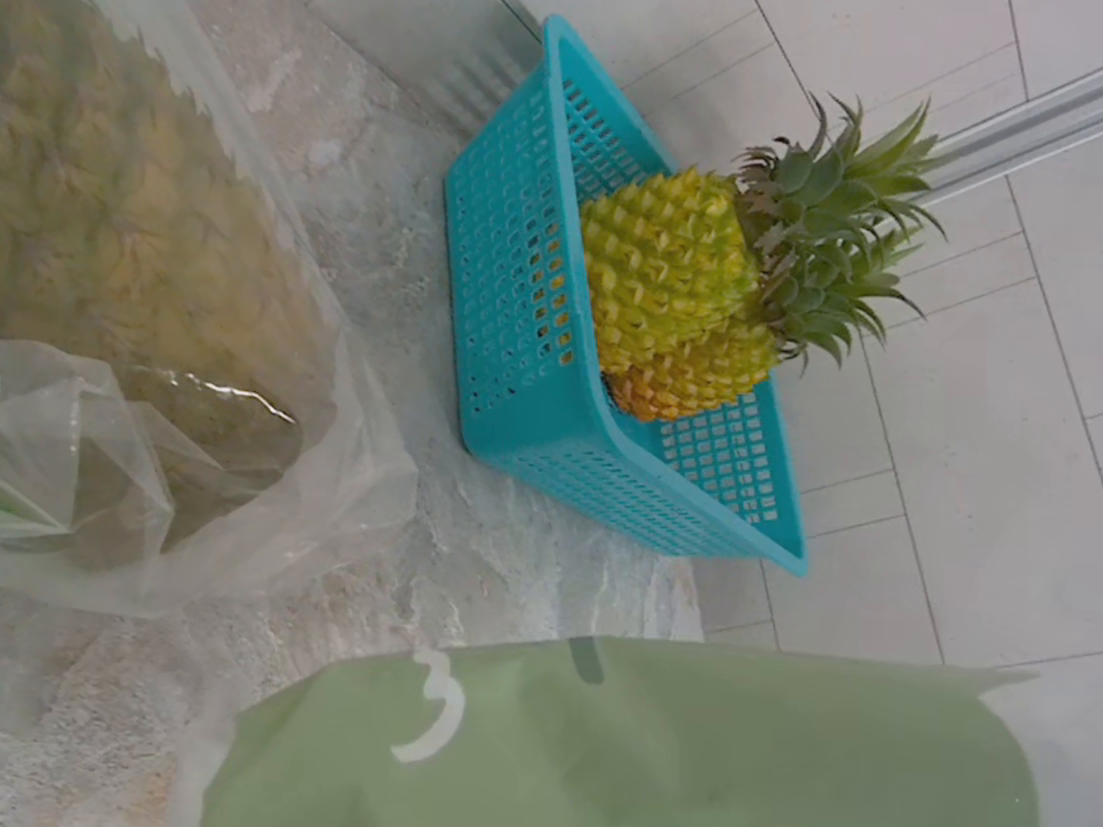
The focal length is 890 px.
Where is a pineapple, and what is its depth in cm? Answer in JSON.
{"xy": [826, 210], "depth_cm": 52.0}
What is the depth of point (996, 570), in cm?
67.3
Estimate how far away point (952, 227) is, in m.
0.72
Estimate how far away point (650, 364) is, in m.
0.66
